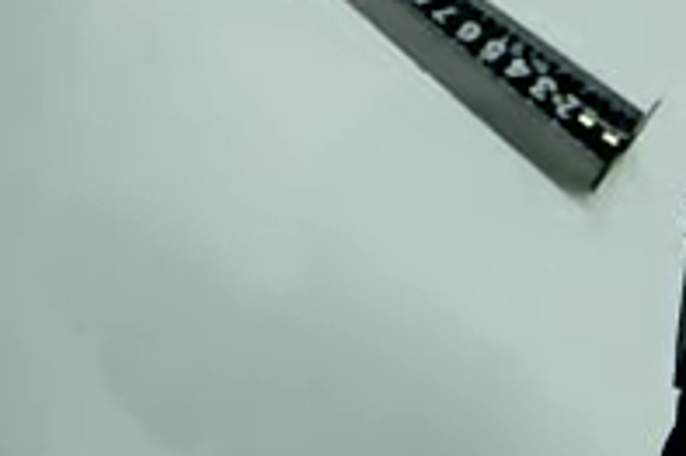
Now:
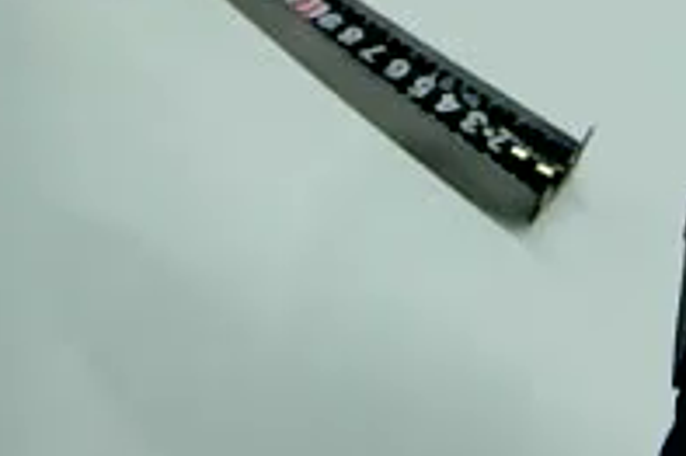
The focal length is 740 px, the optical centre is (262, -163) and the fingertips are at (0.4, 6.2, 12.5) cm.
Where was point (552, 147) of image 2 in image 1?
[618, 117]
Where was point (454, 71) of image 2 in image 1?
[524, 36]
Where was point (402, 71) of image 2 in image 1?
[473, 34]
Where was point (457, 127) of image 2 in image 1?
[528, 92]
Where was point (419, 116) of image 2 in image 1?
[489, 80]
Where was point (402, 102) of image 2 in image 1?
[473, 65]
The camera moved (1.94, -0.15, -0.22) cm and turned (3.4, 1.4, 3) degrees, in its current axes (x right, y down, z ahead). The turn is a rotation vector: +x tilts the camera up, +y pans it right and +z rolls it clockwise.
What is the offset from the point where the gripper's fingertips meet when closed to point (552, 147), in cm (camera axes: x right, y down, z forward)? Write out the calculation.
In image 1: (618, 117)
Lens distortion: too large to triangulate
Depth ≈ 18.2 cm
Right of the camera ≈ 8.1 cm
Down from the camera ≈ 8.7 cm
Offset = (right, down, depth) − fingertips = (8.1, 8.7, 18.2) − (0.4, 6.2, 12.5) = (7.7, 2.5, 5.7) cm
Between the fingers? no
